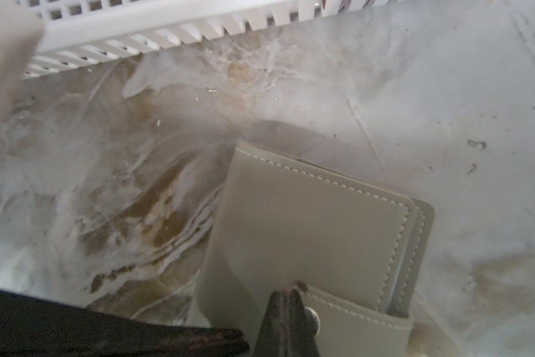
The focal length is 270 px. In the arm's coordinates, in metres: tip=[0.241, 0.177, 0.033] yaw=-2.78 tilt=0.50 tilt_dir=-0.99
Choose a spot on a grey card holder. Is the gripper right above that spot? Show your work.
Grey card holder: pixel (311, 229)
Spot straight below the gripper: (293, 278)
Offset right in the picture ≈ 0.008 m
Offset up in the picture ≈ 0.025 m
Picture right, in the arm's axes = (cos(yaw), sin(yaw)) = (cos(-2.78), sin(-2.78)) = (-0.935, -0.354)
Picture up, in the arm's axes = (-sin(yaw), cos(yaw)) = (0.354, -0.935)
Move = offset right * picture right + offset up * picture up = 0.008 * (-0.935, -0.354) + 0.025 * (0.354, -0.935) = (0.001, -0.026) m
Goal = tip + move = (0.241, 0.177) + (0.001, -0.026) = (0.242, 0.151) m
Distance to move = sqrt(0.001^2 + (-0.026)^2) = 0.026 m
Lined up (within 0.02 m)? 0.026 >= 0.02, so no
